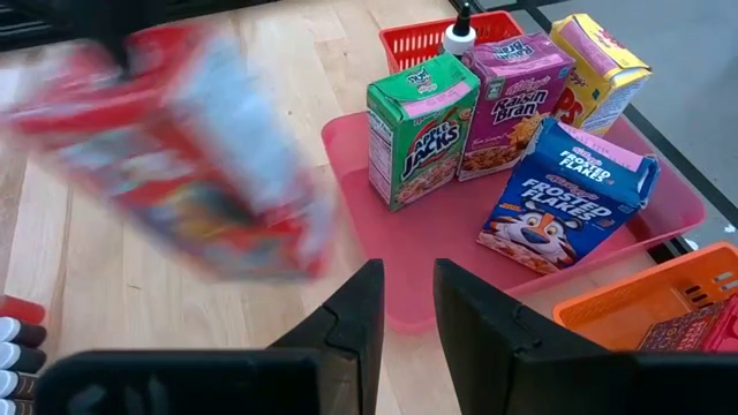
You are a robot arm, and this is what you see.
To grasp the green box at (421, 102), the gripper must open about 80 mm.
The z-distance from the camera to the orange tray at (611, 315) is 292 mm.
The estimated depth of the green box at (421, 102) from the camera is 257 mm.
